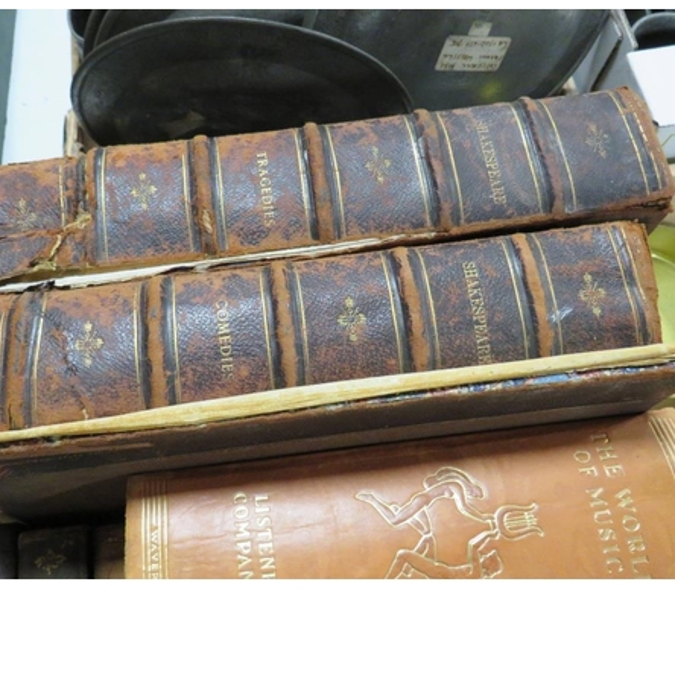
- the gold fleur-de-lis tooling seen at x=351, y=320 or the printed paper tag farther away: The printed paper tag.
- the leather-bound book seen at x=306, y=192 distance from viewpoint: 19.8 inches.
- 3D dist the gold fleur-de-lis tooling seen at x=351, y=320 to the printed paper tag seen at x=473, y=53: 8.8 inches.
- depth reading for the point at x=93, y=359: 18.4 inches.
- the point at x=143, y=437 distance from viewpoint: 17.5 inches.
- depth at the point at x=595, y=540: 18.3 inches.
